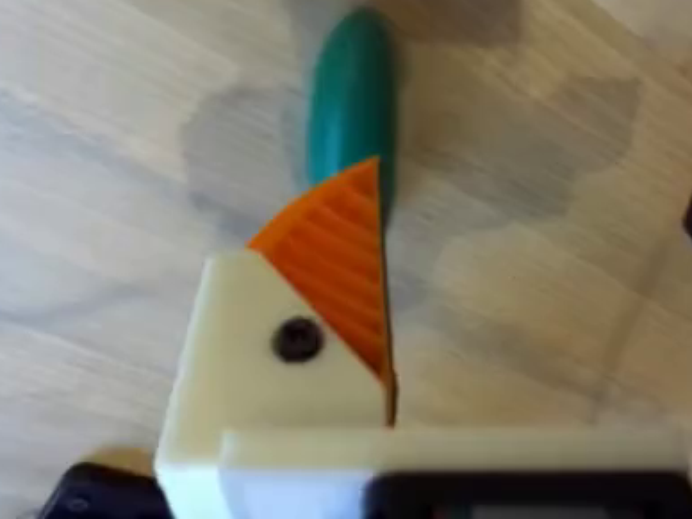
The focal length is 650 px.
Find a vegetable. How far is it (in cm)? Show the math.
Location: (350, 88)
Edges: (307, 108), (396, 108)
Size in the image = 396 - 307 = 89 px
Physical size ~ 3.2 cm
Distance = focal length * physical size / size in the image = 650 * 3.2 / 89 = 23.4 cm
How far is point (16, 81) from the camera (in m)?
0.223
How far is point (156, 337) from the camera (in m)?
0.267
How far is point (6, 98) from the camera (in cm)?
22.4
